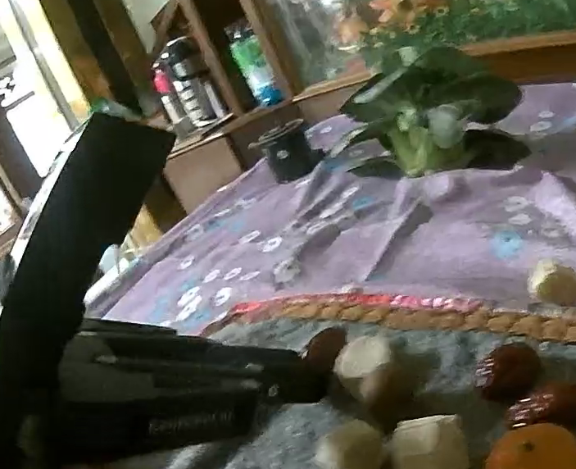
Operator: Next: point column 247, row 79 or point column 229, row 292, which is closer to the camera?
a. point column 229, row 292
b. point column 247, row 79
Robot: a.
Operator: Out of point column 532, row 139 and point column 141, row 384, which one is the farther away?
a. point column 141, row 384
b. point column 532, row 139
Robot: b.
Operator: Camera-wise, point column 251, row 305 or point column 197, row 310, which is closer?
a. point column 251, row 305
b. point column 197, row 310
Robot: a.
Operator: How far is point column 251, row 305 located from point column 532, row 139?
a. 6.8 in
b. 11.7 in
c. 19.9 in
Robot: b.
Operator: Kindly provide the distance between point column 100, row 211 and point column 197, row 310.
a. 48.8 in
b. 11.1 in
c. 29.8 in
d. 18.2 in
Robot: b.
